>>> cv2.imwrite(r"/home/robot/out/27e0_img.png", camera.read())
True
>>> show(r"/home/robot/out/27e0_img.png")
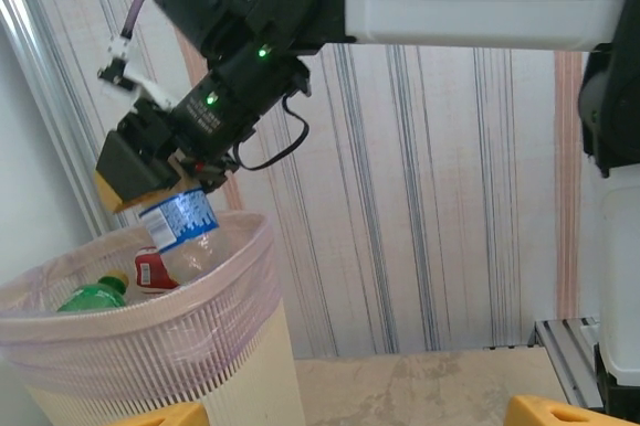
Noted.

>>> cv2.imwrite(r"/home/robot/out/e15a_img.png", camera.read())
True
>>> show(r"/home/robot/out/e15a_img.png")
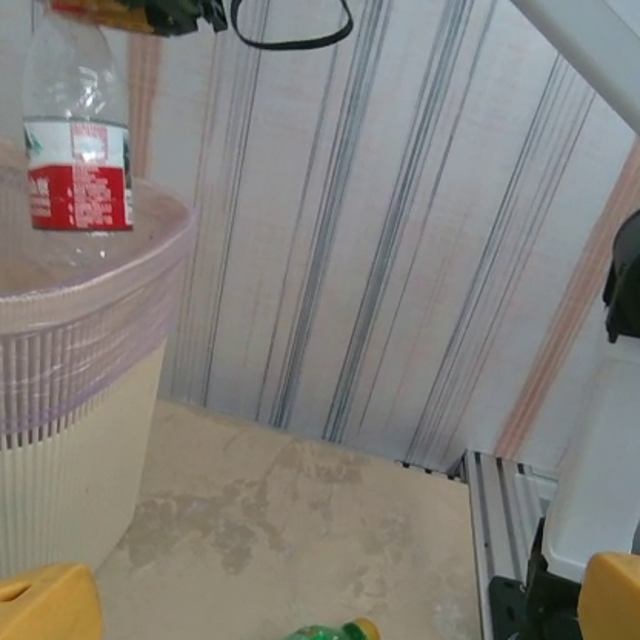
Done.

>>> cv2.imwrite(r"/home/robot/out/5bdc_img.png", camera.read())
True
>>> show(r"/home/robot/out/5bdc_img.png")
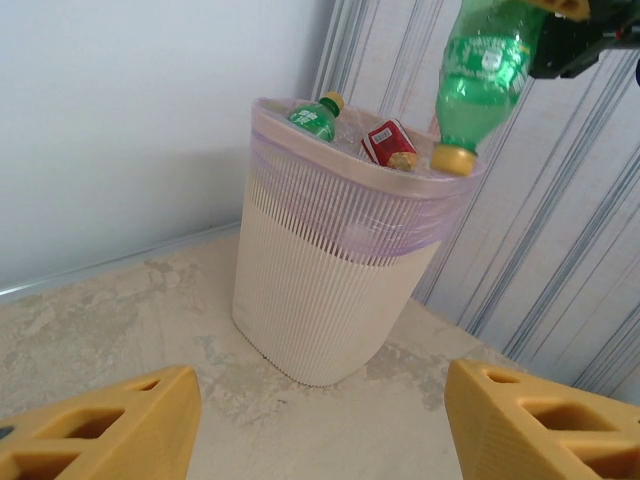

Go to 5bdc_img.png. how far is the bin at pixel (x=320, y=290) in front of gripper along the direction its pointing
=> 27.8 cm more.
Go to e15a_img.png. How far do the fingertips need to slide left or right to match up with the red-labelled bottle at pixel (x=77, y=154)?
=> 15.4 cm left or so.
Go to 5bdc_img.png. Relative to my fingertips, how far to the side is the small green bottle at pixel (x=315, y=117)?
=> 0.5 cm left to line up with the small green bottle at pixel (x=315, y=117).
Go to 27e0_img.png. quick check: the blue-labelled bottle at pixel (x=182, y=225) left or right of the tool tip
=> Left.
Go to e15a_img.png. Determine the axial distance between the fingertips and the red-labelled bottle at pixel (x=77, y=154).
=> Roughly 30.6 cm ahead of the tips.
